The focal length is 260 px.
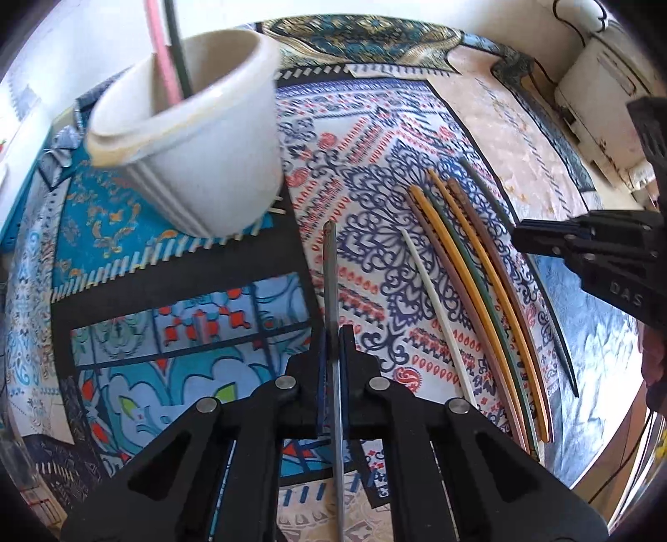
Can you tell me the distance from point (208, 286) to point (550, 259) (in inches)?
10.25

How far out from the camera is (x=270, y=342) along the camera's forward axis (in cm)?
13.0

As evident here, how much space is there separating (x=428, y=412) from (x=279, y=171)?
0.480ft

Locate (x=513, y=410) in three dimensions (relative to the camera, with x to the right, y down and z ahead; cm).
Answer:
(12.2, 9.6, 12.2)

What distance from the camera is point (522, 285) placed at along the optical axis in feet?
0.502

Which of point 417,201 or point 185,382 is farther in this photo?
point 417,201

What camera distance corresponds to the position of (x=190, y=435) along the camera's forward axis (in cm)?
5.1

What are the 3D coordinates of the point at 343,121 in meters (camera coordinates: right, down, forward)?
(0.007, -0.116, 0.179)

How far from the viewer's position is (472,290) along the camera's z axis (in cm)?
14.3

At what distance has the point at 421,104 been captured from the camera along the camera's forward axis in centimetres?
19.7

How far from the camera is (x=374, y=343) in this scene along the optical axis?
0.441ft

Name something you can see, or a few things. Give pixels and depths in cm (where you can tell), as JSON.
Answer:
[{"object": "grey chopstick", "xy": [330, 267]}, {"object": "white cup", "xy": [196, 146], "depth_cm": 7.2}, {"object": "white appliance", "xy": [600, 109]}]

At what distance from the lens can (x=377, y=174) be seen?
165 mm

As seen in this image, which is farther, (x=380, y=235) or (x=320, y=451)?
(x=380, y=235)

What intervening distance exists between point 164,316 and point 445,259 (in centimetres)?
17.5

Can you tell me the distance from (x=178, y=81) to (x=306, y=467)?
8.47 inches

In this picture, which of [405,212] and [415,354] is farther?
[405,212]

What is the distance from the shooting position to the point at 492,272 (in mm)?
148
